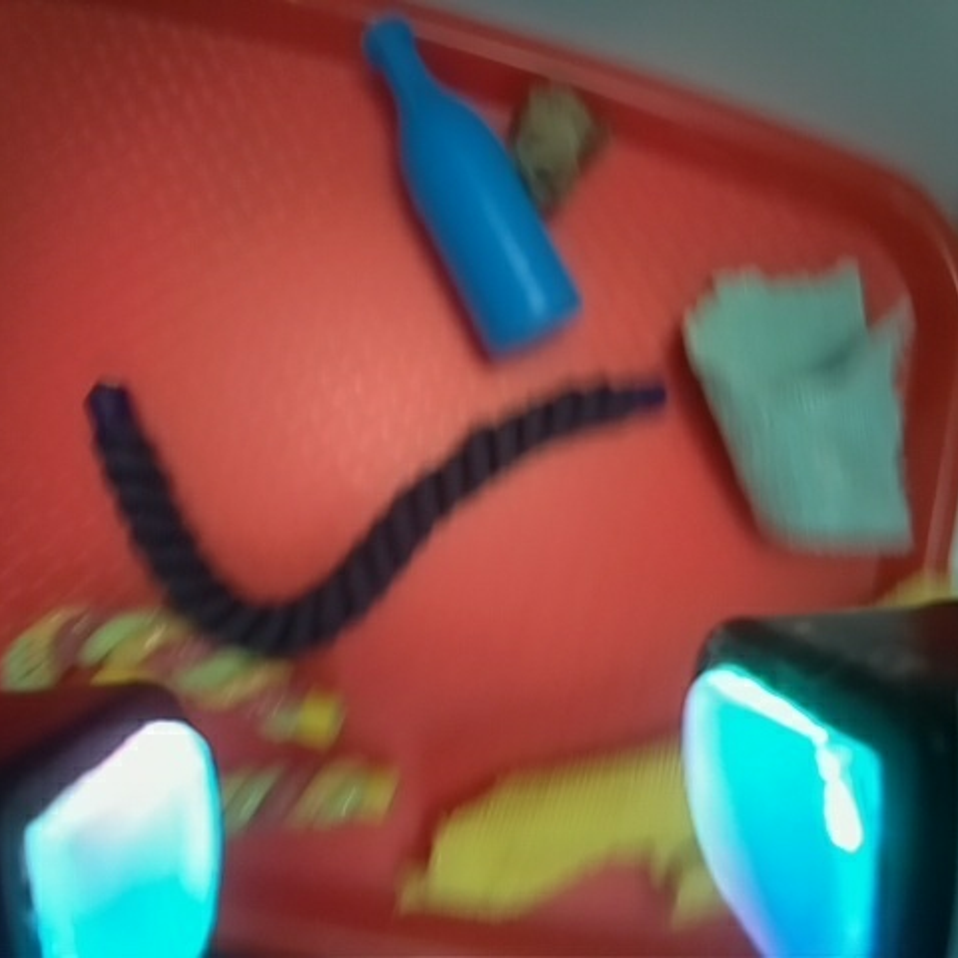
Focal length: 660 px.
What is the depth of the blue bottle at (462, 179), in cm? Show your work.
Actual span ≈ 3.2 cm
Edge pixels: (414, 203), (509, 156)
Span in pixels = √((509 - 414)² + (203 - 156)²) = 106 px
Depth = focal length × actual span / span in pixels = 660 × 3.2 / 106 = 19.9 cm
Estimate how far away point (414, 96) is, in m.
0.20
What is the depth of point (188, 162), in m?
0.21
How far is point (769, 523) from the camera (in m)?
0.21
